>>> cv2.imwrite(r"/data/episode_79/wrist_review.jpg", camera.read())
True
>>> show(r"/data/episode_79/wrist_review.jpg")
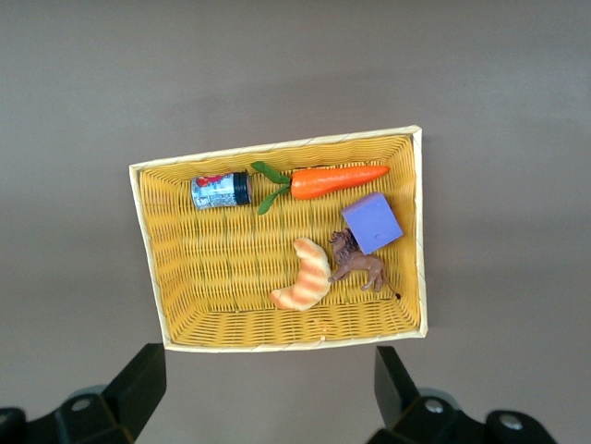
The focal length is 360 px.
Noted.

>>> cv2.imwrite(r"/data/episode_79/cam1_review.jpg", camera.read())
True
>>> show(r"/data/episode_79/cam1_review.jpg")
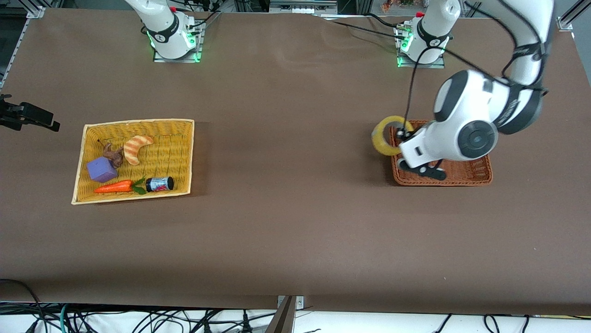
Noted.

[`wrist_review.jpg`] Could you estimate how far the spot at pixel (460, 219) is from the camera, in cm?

53.5 centimetres.

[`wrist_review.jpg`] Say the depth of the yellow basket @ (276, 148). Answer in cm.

46.7 centimetres.

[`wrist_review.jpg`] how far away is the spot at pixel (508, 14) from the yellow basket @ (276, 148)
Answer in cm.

36.9 centimetres.

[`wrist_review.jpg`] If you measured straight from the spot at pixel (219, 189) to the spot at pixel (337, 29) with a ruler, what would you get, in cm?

27.9 centimetres.

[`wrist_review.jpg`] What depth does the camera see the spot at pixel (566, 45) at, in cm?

48.6 centimetres.

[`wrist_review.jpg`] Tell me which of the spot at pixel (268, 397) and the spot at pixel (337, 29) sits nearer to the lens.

The spot at pixel (337, 29).

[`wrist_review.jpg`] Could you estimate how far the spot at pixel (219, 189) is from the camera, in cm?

49.6 centimetres.

